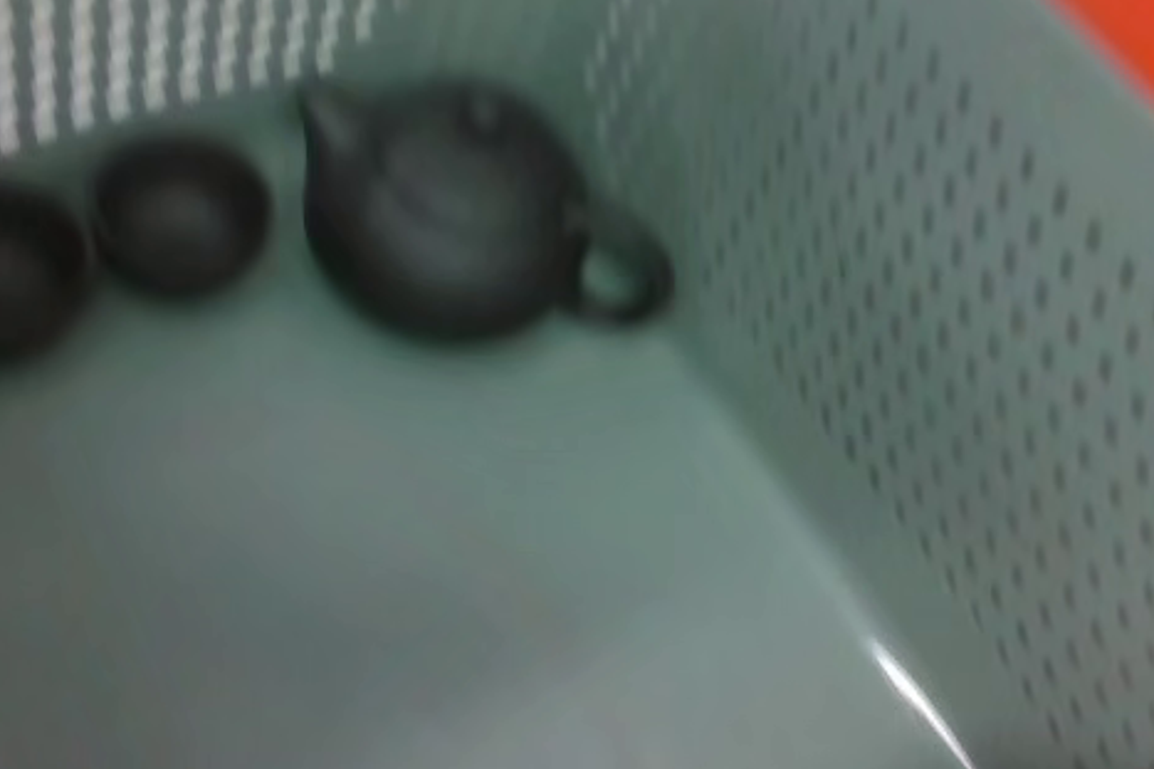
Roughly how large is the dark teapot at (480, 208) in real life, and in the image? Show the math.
Actual size ≈ 8.6 cm
Edges: (304, 213), (613, 206)
Size in the image = √((613 - 304)² + (213 - 206)²) = 309 px
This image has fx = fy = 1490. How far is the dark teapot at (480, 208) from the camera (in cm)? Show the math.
Distance = focal length · actual size / size in the image = 1490 · 8.6 / 309 = 41.5 cm
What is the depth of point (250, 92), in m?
0.416
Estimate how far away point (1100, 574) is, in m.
0.344
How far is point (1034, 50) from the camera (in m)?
0.312
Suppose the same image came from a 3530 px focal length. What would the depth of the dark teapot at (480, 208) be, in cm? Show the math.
Distance = focal length · actual size / size in the image = 3530 · 8.6 / 309 = 98.2 cm
